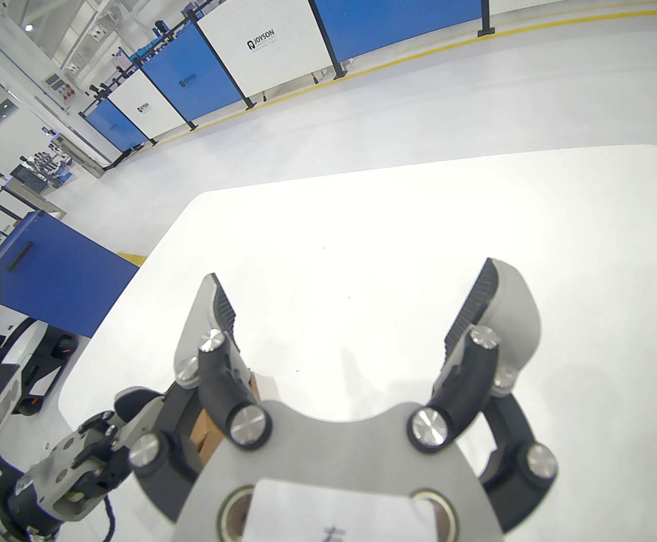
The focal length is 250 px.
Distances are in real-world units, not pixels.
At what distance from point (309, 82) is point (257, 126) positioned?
3.348ft

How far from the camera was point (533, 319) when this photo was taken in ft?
0.251

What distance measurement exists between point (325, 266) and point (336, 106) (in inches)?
101.20

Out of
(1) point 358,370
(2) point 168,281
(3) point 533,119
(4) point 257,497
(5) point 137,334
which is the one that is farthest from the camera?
(3) point 533,119

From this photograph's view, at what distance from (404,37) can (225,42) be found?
2.273 meters

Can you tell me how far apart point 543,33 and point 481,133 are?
1.358 m

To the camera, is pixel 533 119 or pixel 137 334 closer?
pixel 137 334

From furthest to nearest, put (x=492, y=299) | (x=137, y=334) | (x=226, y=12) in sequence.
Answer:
(x=226, y=12), (x=137, y=334), (x=492, y=299)

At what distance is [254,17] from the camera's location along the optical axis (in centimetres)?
266.3

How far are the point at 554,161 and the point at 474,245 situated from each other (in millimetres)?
176

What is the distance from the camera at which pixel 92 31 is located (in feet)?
11.664

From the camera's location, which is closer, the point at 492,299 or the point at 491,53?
the point at 492,299

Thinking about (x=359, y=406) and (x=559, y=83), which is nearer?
(x=359, y=406)

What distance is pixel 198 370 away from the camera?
7.4 centimetres

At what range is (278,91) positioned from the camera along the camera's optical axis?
364.2cm

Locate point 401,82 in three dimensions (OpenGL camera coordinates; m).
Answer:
(0.559, 1.605, -2.216)

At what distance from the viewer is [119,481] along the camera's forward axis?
0.583 ft

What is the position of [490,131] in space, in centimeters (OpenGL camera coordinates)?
(87.0, 73.3, -141.1)

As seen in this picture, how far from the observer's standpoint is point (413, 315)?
29.0 cm

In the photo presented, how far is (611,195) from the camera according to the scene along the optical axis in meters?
0.282

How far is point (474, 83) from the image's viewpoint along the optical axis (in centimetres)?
176.0

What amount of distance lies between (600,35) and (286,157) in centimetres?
250.4

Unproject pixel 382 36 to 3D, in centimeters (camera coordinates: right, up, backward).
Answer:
(44.8, 234.6, -252.1)
